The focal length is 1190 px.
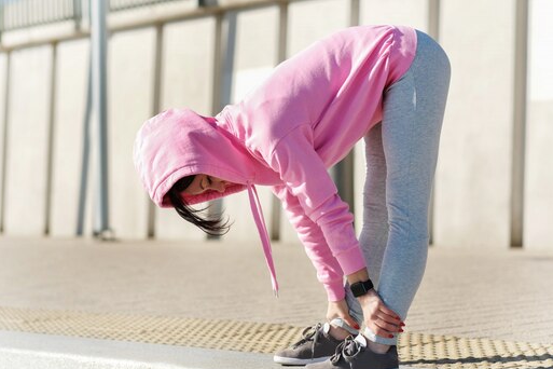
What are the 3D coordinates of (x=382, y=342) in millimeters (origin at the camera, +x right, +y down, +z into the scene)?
(301, 450, 3400)

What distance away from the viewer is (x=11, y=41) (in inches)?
783

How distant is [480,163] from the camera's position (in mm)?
12982

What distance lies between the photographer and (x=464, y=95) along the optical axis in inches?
515

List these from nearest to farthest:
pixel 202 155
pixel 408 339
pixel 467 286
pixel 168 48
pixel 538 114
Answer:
pixel 202 155 → pixel 408 339 → pixel 467 286 → pixel 538 114 → pixel 168 48

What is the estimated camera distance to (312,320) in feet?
17.8

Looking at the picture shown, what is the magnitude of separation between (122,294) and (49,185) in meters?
12.3

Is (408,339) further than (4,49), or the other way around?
(4,49)

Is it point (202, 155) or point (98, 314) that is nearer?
point (202, 155)

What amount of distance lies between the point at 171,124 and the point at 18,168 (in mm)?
16699

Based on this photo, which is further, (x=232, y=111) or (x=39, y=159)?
(x=39, y=159)

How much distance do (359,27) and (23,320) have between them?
101 inches

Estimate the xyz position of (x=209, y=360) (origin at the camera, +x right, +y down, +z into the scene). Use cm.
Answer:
(-21, 57, 384)

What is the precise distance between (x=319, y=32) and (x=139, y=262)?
536 centimetres

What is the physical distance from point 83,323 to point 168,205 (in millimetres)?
1968

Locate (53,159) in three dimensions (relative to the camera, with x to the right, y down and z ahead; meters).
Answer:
(-3.58, -0.41, 19.17)

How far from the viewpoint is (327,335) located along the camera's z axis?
377 centimetres

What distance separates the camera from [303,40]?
1518 cm

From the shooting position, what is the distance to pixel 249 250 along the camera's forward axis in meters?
13.0

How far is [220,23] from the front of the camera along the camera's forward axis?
16.6 m

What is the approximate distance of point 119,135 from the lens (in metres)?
17.7

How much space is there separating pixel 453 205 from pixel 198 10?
528 cm

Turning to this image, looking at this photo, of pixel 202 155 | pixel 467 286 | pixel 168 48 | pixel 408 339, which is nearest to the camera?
pixel 202 155
